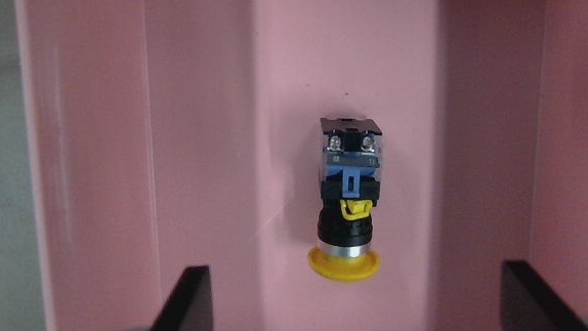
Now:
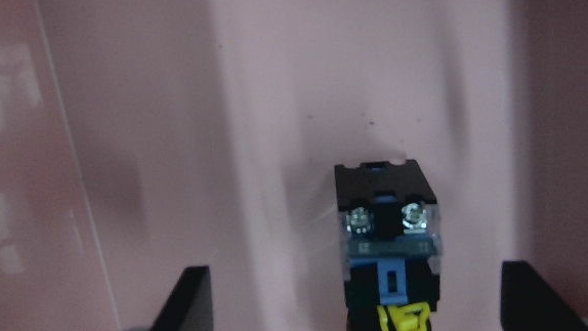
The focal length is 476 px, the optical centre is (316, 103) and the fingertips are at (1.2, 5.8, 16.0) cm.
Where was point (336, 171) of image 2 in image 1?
[321, 120]
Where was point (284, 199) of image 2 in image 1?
[284, 139]
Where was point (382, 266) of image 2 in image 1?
[346, 173]
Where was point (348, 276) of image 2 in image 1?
[324, 178]
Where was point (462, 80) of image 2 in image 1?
[405, 71]
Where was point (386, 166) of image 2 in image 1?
[353, 120]
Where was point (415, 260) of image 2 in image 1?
[366, 171]
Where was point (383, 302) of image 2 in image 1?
[344, 196]
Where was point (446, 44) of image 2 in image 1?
[397, 48]
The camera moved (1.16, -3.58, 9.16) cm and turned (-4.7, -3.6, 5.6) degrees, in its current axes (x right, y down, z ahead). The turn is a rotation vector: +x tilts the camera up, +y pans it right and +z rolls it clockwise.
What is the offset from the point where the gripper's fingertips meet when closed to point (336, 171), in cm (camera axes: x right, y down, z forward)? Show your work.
In image 1: (321, 120)
Lens distortion: small
Without the rotation = (321, 120) rotated by (4.7, 3.6, -5.6) degrees = (351, 79)
Disparity in y = 79 - 171 = -92 px
Pixels from centre = 79 - 103 = -24 px
Depth = (focal length * move down - pixels from centre * move ahead) / disparity = (476 * (-3.58) - (-24) * 9.16) / (-92) = (-1704.08 - (-219.84)) / (-92) = -1484.24 / (-92) = 16.1 cm
Right of the camera = (x - centre x) * depth / focal length = (336 - 316) * 16.1 / 476 = 0.7 cm
Down from the camera = (y - centre y) * depth / focal length = (171 - 103) * 16.1 / 476 = 2.3 cm
Offset = (right, down, depth) - fingertips = (0.7, 2.3, 16.1) - (1.2, 5.8, 16.0) = (-0.5, -3.5, 0.1) cm
If I closed now, would that point be between the fingertips? no
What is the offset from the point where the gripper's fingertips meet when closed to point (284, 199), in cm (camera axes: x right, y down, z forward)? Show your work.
In image 1: (284, 139)
Lens distortion: small
Without the rotation = (284, 139) rotated by (4.7, 3.6, -5.6) degrees = (316, 101)
Disparity in y = 101 - 199 = -98 px
Pixels from centre = 101 - 103 = -2 px
Depth = (focal length * move down - pixels from centre * move ahead) / disparity = (476 * (-3.58) - (-2) * 9.16) / (-98) = (-1704.08 - (-18.32)) / (-98) = -1685.76 / (-98) = 17.2 cm
Right of the camera = (x - centre x) * depth / focal length = (284 - 316) * 17.2 / 476 = -1.2 cm
Down from the camera = (y - centre y) * depth / focal length = (199 - 103) * 17.2 / 476 = 3.5 cm
Offset = (right, down, depth) - fingertips = (-1.2, 3.5, 17.2) - (1.2, 5.8, 16.0) = (-2.4, -2.3, 1.2) cm
If I closed now, would that point be between the fingertips? no
